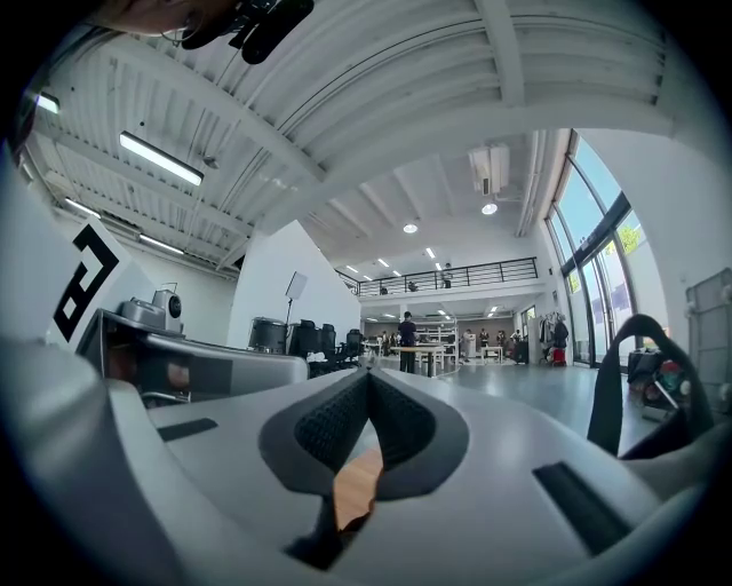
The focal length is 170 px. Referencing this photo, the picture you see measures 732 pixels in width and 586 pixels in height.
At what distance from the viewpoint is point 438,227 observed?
664.2 centimetres

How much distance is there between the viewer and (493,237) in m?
5.62

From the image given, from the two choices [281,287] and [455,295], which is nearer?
[281,287]

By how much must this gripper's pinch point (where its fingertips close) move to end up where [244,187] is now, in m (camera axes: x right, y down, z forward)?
(-1.747, -1.454, 1.792)

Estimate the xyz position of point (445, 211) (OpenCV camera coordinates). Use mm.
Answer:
(2957, -2978, 6116)

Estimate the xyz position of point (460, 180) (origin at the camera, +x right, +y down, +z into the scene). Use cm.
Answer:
(286.5, -339.0, 458.6)

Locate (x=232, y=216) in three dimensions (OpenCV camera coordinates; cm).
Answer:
(-246.9, -127.2, 250.6)

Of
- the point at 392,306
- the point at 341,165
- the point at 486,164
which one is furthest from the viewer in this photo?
the point at 392,306

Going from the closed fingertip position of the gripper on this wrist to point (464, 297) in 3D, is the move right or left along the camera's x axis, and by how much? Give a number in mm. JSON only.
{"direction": "right", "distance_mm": 3473}

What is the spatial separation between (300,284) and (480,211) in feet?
22.41

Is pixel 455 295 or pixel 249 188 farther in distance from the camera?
pixel 455 295

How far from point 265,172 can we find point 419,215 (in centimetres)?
614.6

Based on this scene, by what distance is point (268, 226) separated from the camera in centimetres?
241.6

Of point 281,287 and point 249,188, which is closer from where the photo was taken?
point 249,188

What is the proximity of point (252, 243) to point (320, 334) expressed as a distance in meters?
2.36

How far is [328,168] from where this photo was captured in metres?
1.66

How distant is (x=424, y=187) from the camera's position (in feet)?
17.03

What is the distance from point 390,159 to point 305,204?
116.3 cm

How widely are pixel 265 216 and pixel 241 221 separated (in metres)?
0.68

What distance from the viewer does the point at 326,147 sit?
1.46 metres

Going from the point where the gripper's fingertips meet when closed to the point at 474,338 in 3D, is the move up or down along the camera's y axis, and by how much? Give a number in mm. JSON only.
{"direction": "down", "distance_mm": 2082}

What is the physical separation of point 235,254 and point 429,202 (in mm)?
6352

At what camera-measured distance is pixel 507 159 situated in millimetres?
3184

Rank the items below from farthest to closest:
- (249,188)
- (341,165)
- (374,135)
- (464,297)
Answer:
(464,297)
(249,188)
(341,165)
(374,135)

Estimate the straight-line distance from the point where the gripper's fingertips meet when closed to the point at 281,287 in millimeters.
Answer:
3501

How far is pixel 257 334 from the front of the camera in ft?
8.33

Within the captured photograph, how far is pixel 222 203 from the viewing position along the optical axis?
2.15m
